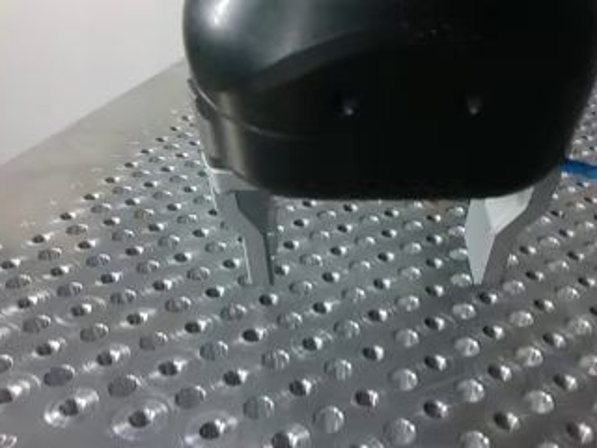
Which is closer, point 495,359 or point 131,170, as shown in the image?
point 495,359

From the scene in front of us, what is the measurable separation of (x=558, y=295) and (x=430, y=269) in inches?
1.96

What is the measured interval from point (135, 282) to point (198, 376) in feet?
0.19

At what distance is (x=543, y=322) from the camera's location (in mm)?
197

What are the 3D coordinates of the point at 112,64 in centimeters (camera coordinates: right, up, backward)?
(-41.0, 35.3, -130.2)

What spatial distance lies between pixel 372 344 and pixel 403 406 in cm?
2.8

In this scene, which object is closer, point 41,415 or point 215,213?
point 41,415

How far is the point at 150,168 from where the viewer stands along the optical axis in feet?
1.00

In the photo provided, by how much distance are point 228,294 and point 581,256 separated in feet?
0.49

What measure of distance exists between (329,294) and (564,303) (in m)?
0.09

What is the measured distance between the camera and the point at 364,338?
188 mm

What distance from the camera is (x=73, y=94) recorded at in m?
1.36

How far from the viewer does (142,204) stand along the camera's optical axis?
0.27 meters

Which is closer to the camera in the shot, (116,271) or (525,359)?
(525,359)

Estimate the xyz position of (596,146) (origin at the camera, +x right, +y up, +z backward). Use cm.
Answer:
(19.0, 5.0, -35.5)

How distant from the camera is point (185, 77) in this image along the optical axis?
0.46 metres

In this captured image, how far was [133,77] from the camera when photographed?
4.287 ft

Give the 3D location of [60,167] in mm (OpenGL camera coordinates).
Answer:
(-123, 29, -304)

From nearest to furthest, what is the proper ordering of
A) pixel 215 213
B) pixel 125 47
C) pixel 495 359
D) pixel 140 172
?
pixel 495 359, pixel 215 213, pixel 140 172, pixel 125 47

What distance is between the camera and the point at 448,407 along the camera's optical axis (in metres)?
0.16

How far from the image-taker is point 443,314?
20.0 cm

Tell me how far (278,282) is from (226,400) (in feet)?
0.20

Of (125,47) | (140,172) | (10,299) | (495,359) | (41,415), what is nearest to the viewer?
(41,415)
